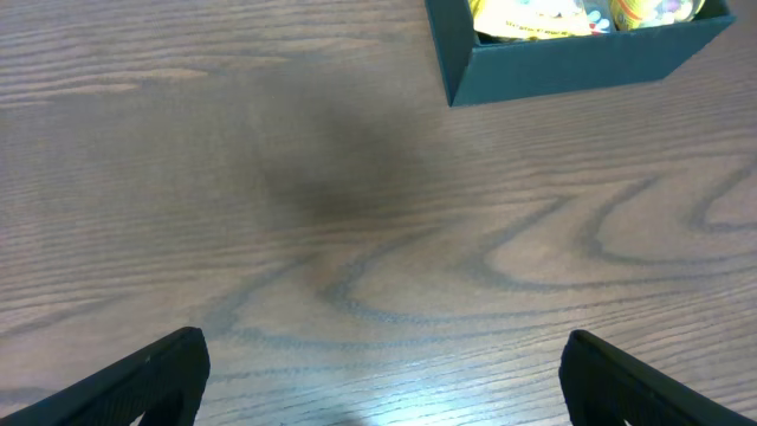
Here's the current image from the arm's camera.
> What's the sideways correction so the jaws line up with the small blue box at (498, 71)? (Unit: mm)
right by 89
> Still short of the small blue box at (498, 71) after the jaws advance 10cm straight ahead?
Yep.
